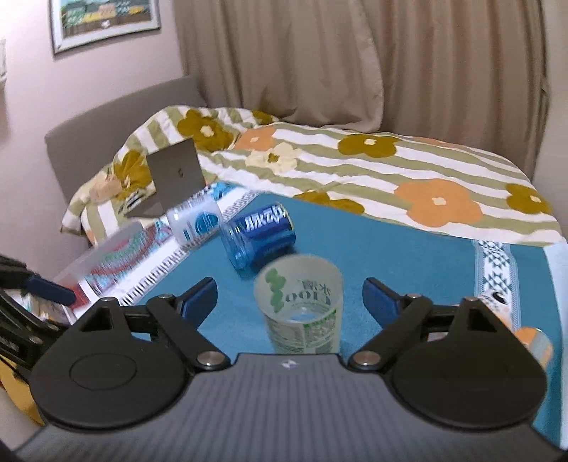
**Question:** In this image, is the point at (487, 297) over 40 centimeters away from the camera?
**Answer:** no

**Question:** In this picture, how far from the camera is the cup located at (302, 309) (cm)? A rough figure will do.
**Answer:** approximately 21 centimeters

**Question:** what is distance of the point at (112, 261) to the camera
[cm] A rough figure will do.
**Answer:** approximately 37 centimeters

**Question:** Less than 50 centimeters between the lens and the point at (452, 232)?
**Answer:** no

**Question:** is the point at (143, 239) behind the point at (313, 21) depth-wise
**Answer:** no

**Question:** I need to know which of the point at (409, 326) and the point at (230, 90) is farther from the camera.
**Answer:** the point at (230, 90)

